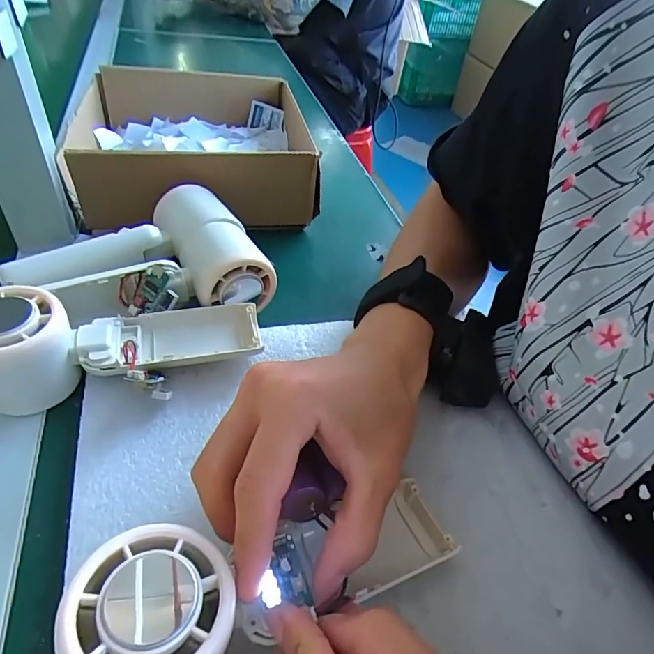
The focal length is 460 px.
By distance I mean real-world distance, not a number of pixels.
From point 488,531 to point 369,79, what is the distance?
136.5cm

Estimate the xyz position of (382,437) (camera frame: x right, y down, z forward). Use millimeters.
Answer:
(23, 47, 194)

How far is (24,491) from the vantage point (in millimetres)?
241

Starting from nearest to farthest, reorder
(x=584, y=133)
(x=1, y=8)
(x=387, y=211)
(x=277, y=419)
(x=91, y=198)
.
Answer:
(x=277, y=419)
(x=584, y=133)
(x=1, y=8)
(x=91, y=198)
(x=387, y=211)

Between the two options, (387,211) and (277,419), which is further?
(387,211)

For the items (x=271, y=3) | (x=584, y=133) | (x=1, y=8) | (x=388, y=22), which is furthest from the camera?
(x=388, y=22)

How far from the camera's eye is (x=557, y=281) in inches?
8.94

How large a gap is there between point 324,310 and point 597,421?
0.629 ft

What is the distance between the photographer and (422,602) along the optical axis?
214 mm

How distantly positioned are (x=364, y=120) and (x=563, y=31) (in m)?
1.30

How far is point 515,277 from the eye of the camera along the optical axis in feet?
1.04

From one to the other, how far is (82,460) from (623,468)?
0.897 ft

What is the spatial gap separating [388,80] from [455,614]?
4.609ft

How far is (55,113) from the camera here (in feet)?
3.54

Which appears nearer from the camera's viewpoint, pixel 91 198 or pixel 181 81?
pixel 91 198

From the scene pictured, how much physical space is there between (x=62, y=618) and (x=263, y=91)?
553 mm

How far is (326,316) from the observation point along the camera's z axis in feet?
1.12

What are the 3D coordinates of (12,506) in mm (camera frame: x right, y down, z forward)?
(-161, 92, 234)

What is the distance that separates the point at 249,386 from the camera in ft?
0.65

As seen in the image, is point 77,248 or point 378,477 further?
point 77,248

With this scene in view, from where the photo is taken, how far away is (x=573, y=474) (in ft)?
0.78

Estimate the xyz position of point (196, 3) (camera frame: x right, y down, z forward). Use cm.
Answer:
(-31.1, -77.1, 109.2)

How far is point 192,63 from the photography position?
39.67 inches
